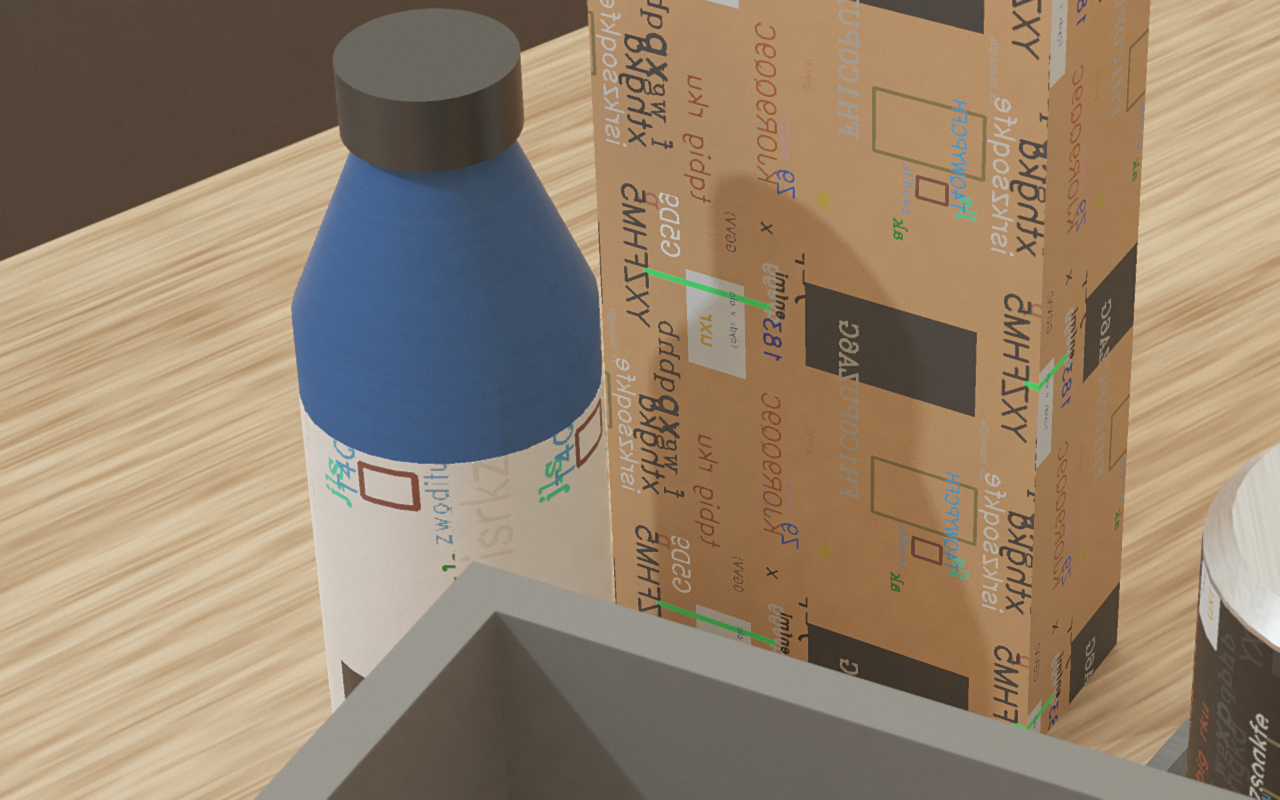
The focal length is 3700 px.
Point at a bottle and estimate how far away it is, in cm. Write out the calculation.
Position in the image: (443, 345)
Edges: (297, 368), (600, 339)
Size in the image = sqrt((600 - 297)^2 + (368 - 339)^2) = 304 px
Actual size: about 5.0 cm
Depth = focal length * actual size / size in the image = 3700 * 5.0 / 304 = 60.9 cm
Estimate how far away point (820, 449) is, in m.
0.665
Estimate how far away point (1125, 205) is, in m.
0.643
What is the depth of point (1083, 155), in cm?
61.8
